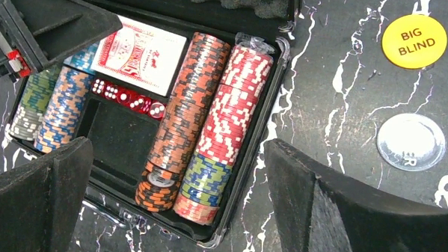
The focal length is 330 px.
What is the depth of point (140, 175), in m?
0.325
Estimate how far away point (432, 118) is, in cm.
27.4
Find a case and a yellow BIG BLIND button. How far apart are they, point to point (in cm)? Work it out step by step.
Case: pixel (119, 129), depth ≈ 37.5 cm
Yellow BIG BLIND button: pixel (413, 37), depth ≈ 28.4 cm
Offset in the image plane ≈ 29.4 cm
Depth offset = 37.5 - 28.4 = 9.1 cm
Total distance = √(offset in the image plane² + depth offset²) = √(29.4² + 9.1²) = 30.8 cm
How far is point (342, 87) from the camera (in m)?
0.303
